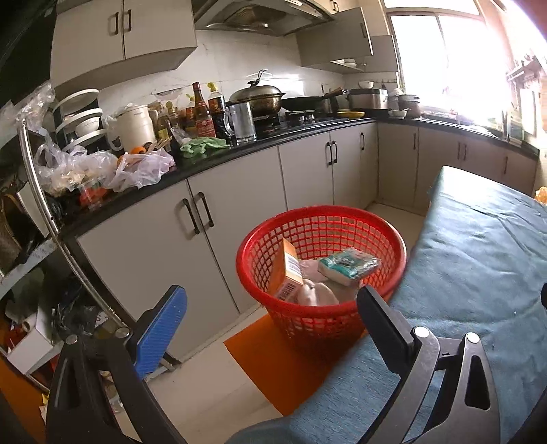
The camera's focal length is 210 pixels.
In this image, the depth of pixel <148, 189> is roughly 50.7 cm.
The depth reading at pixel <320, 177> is 104.7 cm.
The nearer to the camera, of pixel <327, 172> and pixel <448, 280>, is pixel <448, 280>.
